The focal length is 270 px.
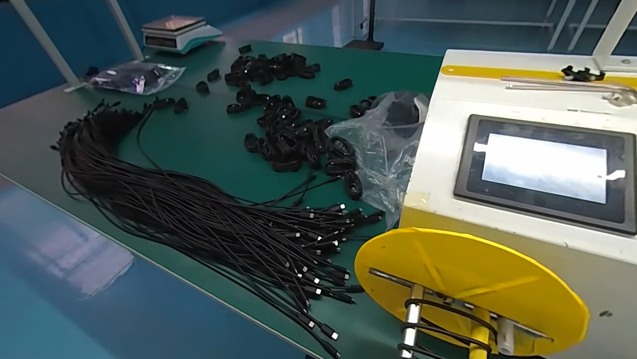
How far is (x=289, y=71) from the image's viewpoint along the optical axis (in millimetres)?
1070

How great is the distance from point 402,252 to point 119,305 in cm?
151.0

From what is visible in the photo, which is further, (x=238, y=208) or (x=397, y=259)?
(x=238, y=208)

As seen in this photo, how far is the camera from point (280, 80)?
1057mm

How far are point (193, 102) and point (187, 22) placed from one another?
2.145 feet

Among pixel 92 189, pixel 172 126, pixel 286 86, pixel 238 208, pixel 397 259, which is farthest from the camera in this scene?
pixel 286 86

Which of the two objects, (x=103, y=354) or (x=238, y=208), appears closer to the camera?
(x=238, y=208)

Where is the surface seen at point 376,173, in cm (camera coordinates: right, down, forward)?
(12.4, -1.3, 58.2)

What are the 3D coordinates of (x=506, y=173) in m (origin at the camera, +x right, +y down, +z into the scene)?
(0.185, -0.006, 0.266)

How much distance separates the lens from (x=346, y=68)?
1156 millimetres

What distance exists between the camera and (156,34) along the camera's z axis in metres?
1.284

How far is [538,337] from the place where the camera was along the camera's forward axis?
0.254 m

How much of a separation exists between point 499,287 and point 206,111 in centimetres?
97.4

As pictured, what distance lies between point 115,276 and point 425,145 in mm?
1488

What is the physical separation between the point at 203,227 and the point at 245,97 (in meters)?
0.584

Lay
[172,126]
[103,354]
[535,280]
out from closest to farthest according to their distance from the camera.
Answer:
1. [535,280]
2. [172,126]
3. [103,354]

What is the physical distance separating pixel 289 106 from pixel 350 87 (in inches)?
10.47

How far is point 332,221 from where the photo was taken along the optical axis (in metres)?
0.519

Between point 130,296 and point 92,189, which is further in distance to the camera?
point 130,296

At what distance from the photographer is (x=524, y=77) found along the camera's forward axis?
1.090 feet

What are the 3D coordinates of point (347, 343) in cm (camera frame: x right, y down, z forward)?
(4.5, 25.8, 42.6)

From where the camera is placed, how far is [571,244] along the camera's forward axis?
0.771ft

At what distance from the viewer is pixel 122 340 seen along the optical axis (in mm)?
1258
